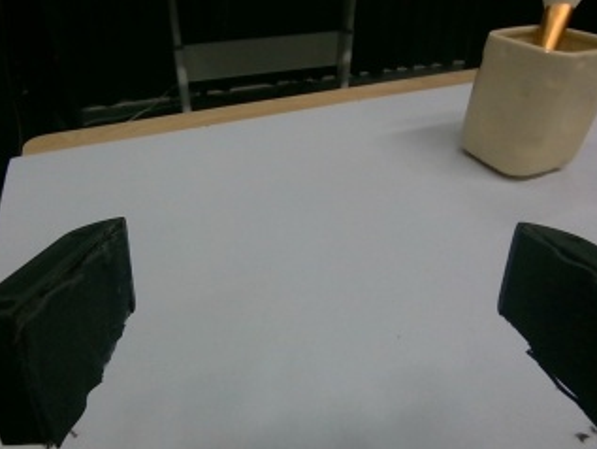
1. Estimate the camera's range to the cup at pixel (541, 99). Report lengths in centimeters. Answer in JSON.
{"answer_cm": 33.1}
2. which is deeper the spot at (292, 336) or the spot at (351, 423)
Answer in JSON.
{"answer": "spot at (292, 336)"}
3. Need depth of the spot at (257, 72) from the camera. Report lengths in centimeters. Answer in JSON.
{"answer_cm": 184.6}
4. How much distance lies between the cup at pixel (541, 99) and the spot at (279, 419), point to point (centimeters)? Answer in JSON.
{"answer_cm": 31.0}
